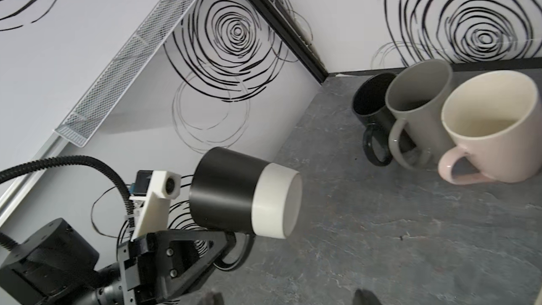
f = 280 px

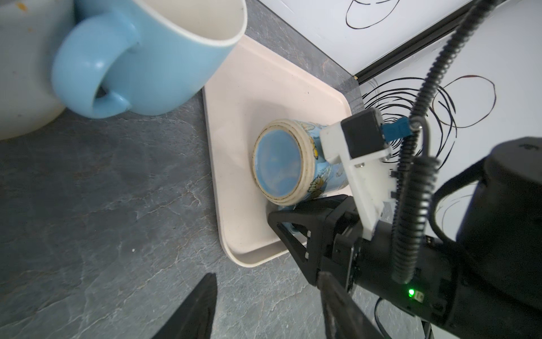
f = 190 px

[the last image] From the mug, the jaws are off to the right as seen in the photo.
